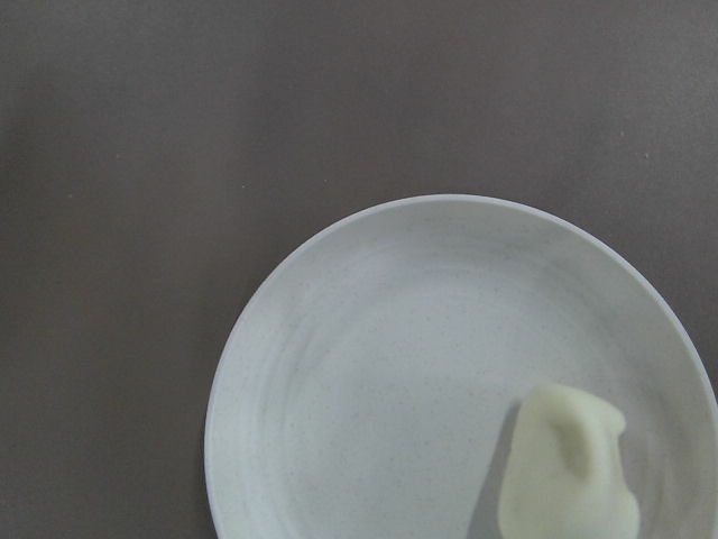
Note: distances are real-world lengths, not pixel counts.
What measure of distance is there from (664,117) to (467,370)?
14.9 centimetres

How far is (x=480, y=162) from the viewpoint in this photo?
0.251 m

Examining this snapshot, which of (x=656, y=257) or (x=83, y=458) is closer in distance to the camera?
(x=656, y=257)

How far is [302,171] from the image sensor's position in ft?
0.878

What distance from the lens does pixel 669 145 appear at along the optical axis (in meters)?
0.237

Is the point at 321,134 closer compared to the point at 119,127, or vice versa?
the point at 321,134

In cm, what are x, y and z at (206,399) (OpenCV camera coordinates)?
(-7.4, 6.4, 25.1)

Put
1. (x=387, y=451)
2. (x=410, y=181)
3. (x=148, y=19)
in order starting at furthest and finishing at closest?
(x=148, y=19)
(x=410, y=181)
(x=387, y=451)

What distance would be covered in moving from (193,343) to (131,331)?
0.115 feet

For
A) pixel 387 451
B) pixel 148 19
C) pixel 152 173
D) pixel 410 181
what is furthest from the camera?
pixel 148 19

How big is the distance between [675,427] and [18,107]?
14.94 inches

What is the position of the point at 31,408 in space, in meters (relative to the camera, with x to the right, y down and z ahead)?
(-0.169, 0.072, 0.267)

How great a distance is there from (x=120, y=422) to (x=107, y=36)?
22.4 centimetres

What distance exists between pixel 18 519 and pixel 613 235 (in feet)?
1.039

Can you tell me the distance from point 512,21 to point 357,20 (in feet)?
0.266

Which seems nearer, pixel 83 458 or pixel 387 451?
pixel 387 451

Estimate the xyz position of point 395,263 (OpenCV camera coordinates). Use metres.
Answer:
(0.016, -0.002, 0.238)

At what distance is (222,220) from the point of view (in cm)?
27.0

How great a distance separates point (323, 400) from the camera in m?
0.235

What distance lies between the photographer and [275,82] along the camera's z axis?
0.924ft

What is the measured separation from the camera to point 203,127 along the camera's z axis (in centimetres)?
28.4

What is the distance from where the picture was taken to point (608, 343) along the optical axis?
0.214 metres

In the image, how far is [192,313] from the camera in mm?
262
